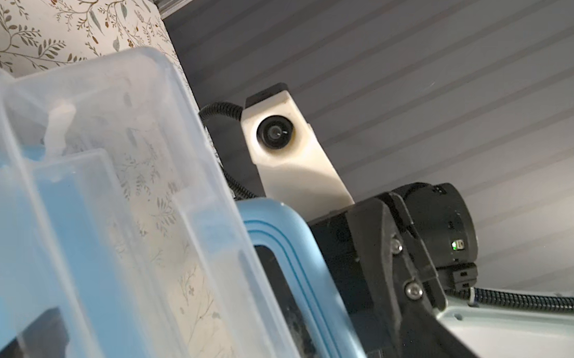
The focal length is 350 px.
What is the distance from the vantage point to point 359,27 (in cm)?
65.4

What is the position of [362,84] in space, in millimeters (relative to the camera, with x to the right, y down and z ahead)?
(138, -170, 672)

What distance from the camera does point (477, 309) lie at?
30.8cm

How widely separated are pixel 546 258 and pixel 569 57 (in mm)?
313

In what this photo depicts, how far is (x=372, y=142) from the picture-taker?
68.9cm

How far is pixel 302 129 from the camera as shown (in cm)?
20.0

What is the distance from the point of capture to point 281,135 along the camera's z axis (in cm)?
20.0

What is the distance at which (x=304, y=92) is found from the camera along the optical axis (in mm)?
690

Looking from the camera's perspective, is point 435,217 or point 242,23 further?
point 242,23

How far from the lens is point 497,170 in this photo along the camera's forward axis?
26.35 inches

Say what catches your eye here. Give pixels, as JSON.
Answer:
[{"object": "clear lid", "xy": [84, 192]}]

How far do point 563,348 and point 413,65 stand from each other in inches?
18.24

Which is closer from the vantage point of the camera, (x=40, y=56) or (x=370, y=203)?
(x=370, y=203)

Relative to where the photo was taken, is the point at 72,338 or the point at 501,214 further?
the point at 501,214

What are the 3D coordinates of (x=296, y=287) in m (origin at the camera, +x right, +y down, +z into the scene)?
(0.003, 0.041, 0.154)

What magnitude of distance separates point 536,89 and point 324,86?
0.341 m

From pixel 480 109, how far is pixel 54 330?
71.5cm

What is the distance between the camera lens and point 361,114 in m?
0.683
